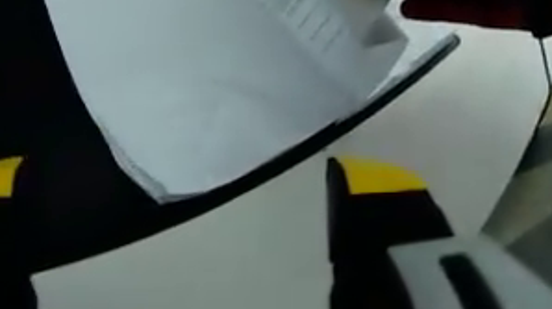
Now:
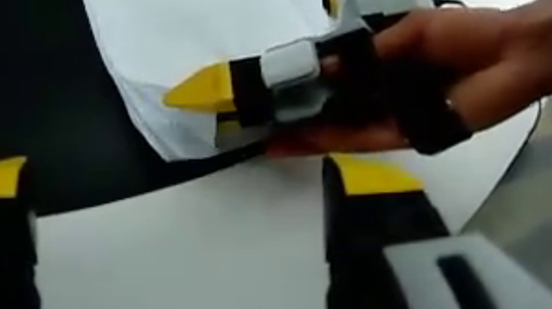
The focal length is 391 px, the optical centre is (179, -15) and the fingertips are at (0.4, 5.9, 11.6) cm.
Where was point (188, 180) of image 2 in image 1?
[186, 219]
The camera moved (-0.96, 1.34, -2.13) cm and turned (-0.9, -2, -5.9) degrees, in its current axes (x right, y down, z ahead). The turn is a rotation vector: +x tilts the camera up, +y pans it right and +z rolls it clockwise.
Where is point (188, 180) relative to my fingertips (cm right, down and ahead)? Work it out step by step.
In image 1: (186, 219)
Lens distortion: too large to triangulate
Estimated depth ≈ 23.3 cm
Right of the camera ≈ 0.6 cm
Down from the camera ≈ 12.7 cm
Offset = (right, down, depth) − fingertips = (0.6, 12.7, 23.3) − (0.4, 5.9, 11.6) = (0.2, 6.8, 11.7) cm
Would the fingertips close on that exact spot? no
